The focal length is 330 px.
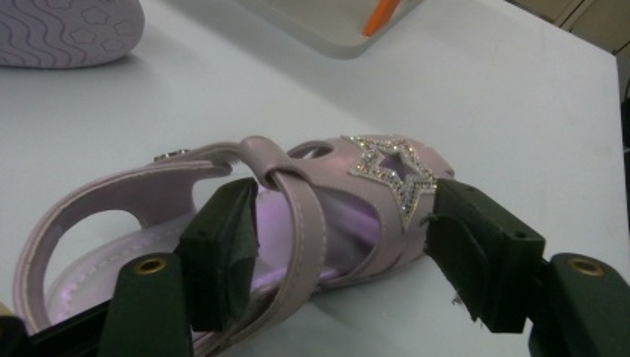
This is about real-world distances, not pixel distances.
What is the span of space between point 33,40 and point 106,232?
10.6 cm

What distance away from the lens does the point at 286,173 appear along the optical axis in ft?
0.281

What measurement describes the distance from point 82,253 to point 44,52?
11.4 centimetres

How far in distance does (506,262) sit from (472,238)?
0.43 inches

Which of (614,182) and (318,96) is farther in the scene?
(614,182)

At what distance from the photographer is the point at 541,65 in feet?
1.074

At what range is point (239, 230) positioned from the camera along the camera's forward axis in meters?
0.080

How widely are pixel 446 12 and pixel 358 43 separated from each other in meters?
0.156

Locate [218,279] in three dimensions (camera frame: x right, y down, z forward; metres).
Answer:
(-0.020, 0.021, 0.068)

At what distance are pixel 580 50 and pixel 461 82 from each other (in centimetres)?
21.1

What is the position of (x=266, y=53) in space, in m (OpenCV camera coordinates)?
(-0.035, -0.090, 0.237)

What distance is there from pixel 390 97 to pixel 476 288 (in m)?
0.187

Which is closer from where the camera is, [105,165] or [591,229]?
[105,165]

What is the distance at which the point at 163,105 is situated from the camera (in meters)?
0.190

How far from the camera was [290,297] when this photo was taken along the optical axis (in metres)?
0.082

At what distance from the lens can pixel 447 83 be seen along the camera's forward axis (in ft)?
0.887

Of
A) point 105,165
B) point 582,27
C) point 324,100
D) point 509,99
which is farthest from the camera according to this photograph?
point 582,27

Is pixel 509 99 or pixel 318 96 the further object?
pixel 509 99

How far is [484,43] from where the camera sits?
0.326 m

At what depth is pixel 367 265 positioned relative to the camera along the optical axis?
0.131m

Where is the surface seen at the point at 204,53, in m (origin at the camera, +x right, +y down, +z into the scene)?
(-0.075, -0.085, 0.222)

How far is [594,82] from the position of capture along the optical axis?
335mm

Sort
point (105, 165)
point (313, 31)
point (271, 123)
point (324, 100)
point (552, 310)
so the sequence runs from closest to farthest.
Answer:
point (552, 310) < point (105, 165) < point (271, 123) < point (324, 100) < point (313, 31)
